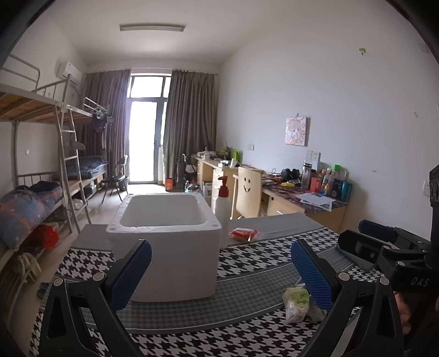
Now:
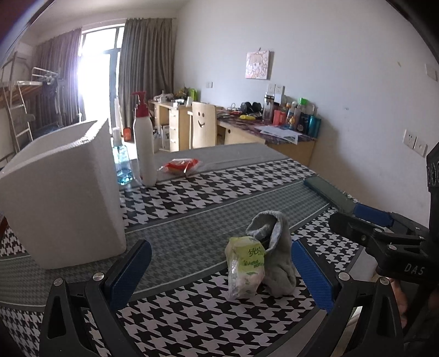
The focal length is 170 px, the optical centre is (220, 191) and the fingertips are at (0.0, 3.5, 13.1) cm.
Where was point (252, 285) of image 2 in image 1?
[302, 313]
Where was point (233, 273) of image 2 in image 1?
[291, 307]
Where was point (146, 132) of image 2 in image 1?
[227, 209]
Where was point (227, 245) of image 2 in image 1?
[284, 292]
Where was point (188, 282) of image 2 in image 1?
[260, 315]
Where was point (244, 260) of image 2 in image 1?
[297, 300]
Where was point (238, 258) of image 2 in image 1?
[293, 299]
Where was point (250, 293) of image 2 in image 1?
[301, 318]
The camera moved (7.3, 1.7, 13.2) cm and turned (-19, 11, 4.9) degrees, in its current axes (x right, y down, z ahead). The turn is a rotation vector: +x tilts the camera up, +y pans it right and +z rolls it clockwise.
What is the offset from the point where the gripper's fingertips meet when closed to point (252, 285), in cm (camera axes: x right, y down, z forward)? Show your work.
Same point in image 1: (302, 313)
Lens distortion: too large to triangulate
Estimated depth ≈ 15.3 cm
Right of the camera ≈ 3.2 cm
Down from the camera ≈ 9.7 cm
From the fingertips = (right, down, depth) - fingertips = (3.2, 9.7, 15.3) - (0.0, 3.5, 13.1) = (3.2, 6.2, 2.2) cm
If I closed now, would that point be between the fingertips? no
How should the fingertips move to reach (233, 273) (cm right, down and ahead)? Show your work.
Same point in image 1: (291, 307)
Lens distortion: too large to triangulate
Estimated depth ≈ 17.0 cm
Right of the camera ≈ 1.4 cm
Down from the camera ≈ 9.0 cm
From the fingertips = (right, down, depth) - fingertips = (1.4, 9.0, 17.0) - (0.0, 3.5, 13.1) = (1.4, 5.5, 3.9) cm
If I closed now, would that point be between the fingertips? no
